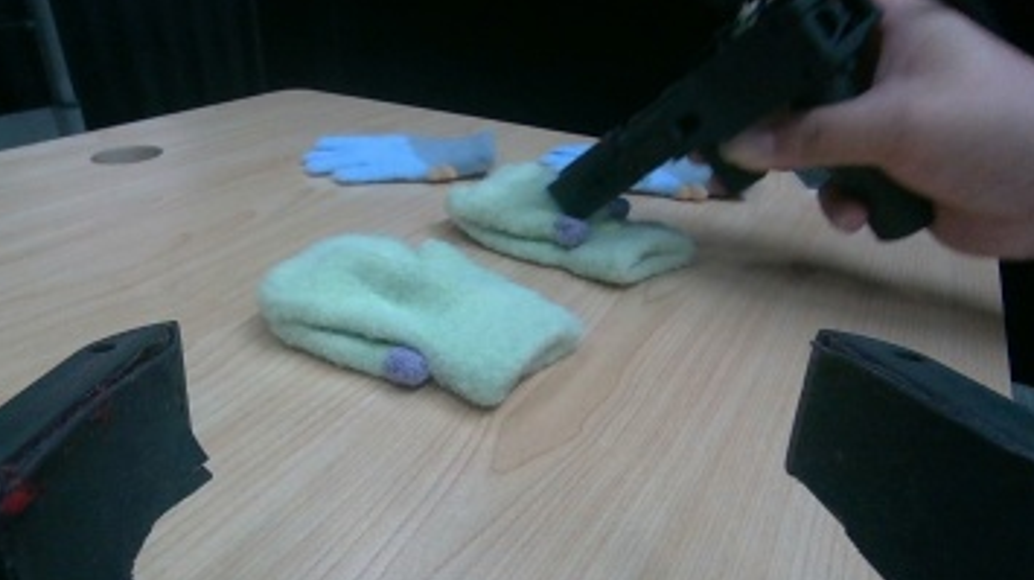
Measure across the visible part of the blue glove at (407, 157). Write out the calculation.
Real size: about 13.0 cm
Endpoints: (304, 159), (493, 156)
Apparent size = sqrt((493 - 304)^2 + (159 - 156)^2) = 189 px
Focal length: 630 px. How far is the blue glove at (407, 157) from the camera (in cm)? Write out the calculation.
Depth = focal length * real size / apparent size = 630 * 13.0 / 189 = 43.3 cm
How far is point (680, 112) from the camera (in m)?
0.244
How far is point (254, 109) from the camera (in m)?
0.592
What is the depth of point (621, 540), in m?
0.167
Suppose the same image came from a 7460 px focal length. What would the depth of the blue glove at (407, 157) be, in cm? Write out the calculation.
Depth = focal length * real size / apparent size = 7460 * 13.0 / 189 = 513.1 cm
